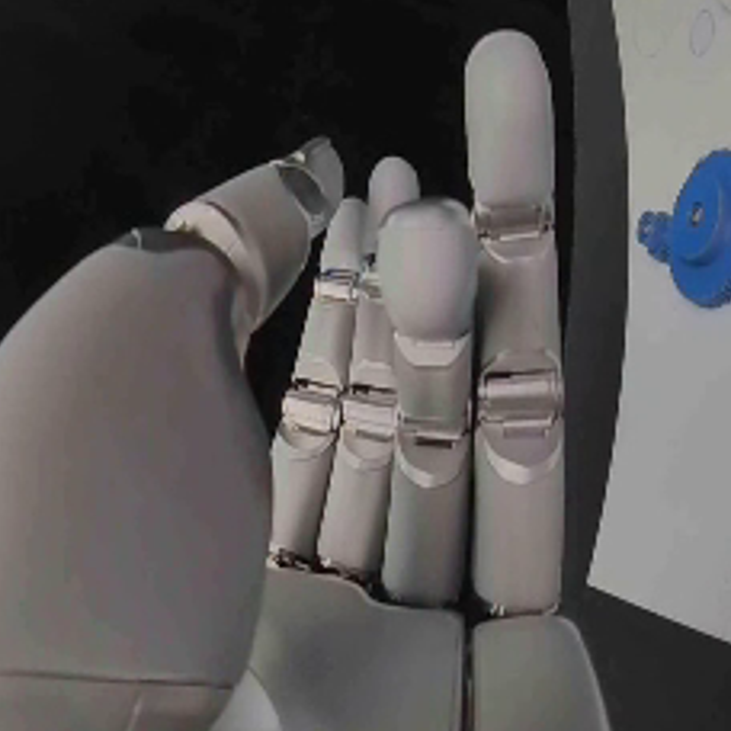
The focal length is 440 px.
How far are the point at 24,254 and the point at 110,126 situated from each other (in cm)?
20.7

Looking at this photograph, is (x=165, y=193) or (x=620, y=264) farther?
(x=165, y=193)

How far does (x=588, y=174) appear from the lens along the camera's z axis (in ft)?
1.125

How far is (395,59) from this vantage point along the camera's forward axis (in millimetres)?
548

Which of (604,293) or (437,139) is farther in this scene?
(437,139)

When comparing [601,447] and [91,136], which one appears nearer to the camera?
[601,447]

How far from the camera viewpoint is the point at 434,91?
0.575 metres

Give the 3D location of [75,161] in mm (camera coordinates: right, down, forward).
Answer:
(-416, -241, 508)

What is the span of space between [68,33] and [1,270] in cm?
36.4

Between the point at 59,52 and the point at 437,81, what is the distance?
62.9 centimetres

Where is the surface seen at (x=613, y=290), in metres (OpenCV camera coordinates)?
(0.177, -0.037, 0.289)

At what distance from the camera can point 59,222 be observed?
0.499m

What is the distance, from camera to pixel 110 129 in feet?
1.682

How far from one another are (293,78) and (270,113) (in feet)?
0.175

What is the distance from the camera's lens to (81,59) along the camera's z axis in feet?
1.726

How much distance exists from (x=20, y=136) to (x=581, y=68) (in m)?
0.787

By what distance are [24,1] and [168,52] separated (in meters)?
0.429

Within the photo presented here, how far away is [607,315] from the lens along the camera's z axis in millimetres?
293

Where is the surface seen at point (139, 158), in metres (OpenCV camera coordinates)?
(-0.303, -0.231, 0.513)

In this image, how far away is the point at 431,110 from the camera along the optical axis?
22.82 inches

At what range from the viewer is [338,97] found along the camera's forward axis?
1.796 ft
